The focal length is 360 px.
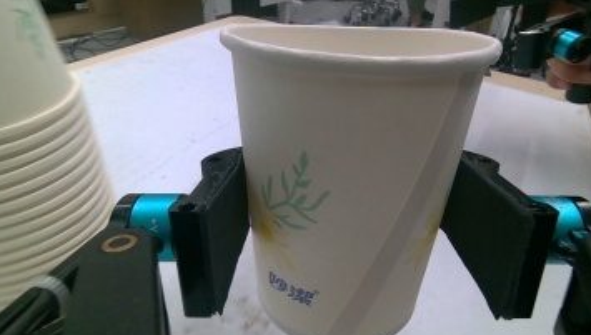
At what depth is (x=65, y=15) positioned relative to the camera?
2.313 m

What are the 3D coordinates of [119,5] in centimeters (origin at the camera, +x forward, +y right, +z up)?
(254.8, -121.3, 111.3)

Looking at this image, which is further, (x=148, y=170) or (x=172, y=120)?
(x=172, y=120)

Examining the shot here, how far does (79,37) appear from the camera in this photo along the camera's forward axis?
238.2 cm

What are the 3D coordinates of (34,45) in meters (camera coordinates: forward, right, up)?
(0.124, -0.087, 0.040)

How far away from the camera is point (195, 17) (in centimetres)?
255.8

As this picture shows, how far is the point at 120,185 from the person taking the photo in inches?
9.69

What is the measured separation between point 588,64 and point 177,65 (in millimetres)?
393

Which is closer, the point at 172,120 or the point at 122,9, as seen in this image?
the point at 172,120

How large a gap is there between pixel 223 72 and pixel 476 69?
375 mm

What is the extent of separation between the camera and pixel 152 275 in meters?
0.059

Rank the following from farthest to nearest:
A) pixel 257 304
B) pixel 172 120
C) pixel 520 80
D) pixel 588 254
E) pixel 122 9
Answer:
1. pixel 122 9
2. pixel 520 80
3. pixel 172 120
4. pixel 257 304
5. pixel 588 254

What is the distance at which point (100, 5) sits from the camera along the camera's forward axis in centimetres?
245.3

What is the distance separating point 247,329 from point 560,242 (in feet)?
0.450

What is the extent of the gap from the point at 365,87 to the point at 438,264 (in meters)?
0.170

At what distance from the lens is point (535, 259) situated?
0.223 ft

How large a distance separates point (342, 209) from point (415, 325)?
0.411 feet

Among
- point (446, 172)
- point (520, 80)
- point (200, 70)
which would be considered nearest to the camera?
point (446, 172)

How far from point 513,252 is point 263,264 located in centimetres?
6.0

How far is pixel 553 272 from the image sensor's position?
0.659 feet

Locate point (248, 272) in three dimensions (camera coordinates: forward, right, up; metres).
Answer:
(0.194, -0.025, -0.056)

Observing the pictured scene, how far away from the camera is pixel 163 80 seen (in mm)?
386

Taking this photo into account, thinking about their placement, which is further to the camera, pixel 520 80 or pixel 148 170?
pixel 520 80
